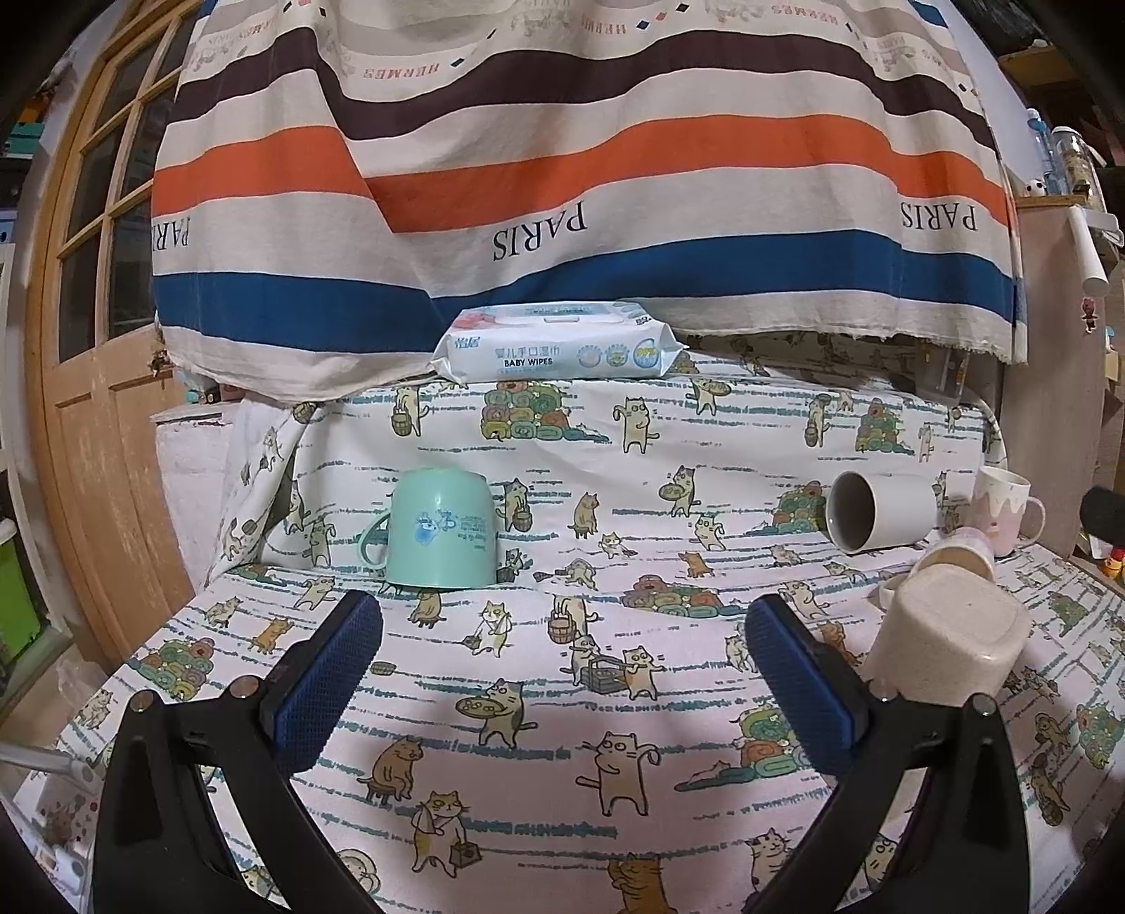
[request] Estimate the width of the mint green mug near (440, 528): is it above 0.2 meters?
[reply] no
[request] Horizontal direction for moving the white mug near (883, 510) to the striped hanging cloth near (563, 176)? (left/right)
[reply] left
[request] Vertically in the frame, which direction is the mint green mug near (440, 528) from the striped hanging cloth near (563, 176): down or up?
[reply] down
[request] left or right: which way does the mint green mug near (440, 528) go to reach the white mug near (883, 510)?
[reply] right
[request] In the image, does the striped hanging cloth near (563, 176) appear up or down from the white mug near (883, 510)?
[reply] up
